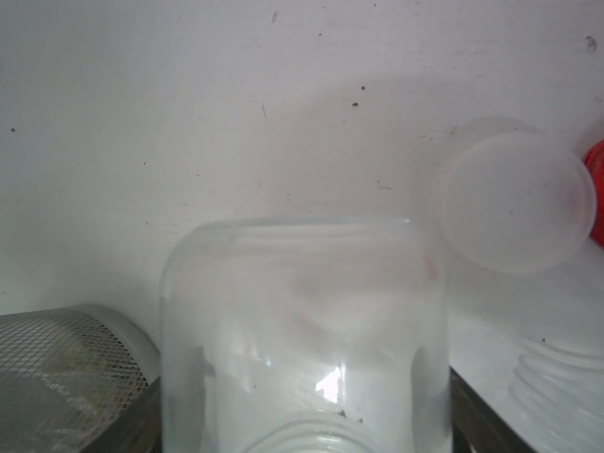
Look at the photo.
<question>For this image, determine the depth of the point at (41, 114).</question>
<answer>approximately 0.242 meters</answer>
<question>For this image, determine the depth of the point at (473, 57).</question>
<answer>approximately 0.142 meters</answer>
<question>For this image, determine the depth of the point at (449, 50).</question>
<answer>approximately 0.146 meters</answer>
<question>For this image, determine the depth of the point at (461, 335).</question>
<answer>approximately 0.136 meters</answer>
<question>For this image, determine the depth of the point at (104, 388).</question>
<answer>approximately 0.151 meters</answer>
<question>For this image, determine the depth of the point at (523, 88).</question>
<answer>approximately 0.134 meters</answer>
